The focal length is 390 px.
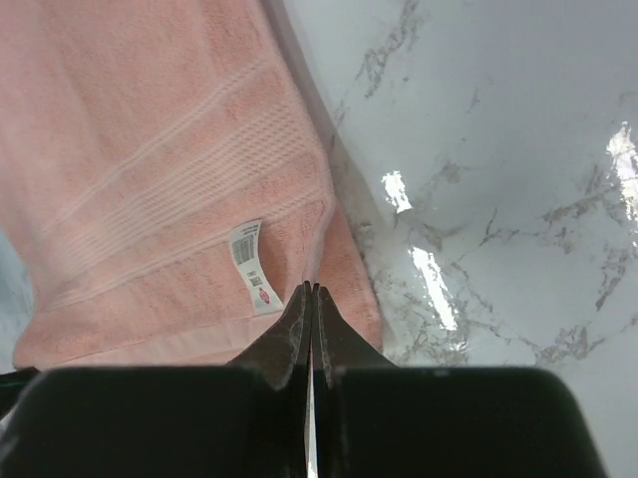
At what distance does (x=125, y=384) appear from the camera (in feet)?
0.11

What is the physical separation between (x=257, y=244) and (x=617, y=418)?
17.3 cm

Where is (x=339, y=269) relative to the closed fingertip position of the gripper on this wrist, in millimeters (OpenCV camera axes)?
(13, -6, 42)

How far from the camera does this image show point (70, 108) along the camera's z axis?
26.0cm

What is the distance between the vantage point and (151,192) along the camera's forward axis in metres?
0.24

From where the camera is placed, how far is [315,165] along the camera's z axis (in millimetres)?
181

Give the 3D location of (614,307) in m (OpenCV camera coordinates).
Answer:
(0.109, 0.025, 0.142)

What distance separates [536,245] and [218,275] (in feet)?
0.55

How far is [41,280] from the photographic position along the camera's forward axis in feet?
1.16

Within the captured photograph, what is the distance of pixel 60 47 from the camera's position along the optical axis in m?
0.25

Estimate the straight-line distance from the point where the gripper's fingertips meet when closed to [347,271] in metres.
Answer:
0.04

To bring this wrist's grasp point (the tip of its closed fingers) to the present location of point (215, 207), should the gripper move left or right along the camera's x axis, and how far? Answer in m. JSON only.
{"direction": "left", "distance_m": 0.055}

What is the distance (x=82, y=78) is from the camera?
244mm

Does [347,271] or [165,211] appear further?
[165,211]

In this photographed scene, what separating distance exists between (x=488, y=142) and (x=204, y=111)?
138 mm

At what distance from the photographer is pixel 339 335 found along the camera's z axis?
0.10m

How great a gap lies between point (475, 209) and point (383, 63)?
7.0 cm

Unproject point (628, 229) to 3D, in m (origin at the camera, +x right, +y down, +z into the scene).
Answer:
(0.107, -0.004, 0.132)

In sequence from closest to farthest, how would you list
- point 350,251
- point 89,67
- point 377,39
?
point 377,39 < point 350,251 < point 89,67

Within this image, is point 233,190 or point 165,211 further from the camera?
point 165,211

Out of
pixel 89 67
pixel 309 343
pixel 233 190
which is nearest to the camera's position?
pixel 309 343

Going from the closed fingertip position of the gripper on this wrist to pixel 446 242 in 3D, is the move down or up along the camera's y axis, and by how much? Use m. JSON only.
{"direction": "up", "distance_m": 0.020}

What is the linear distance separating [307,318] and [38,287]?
1.180 feet

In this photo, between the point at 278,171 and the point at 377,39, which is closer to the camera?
the point at 377,39

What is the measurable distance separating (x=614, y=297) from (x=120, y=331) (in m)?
0.32

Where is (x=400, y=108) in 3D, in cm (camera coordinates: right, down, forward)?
(3.4, -5.4, 15.9)

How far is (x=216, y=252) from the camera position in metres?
0.23
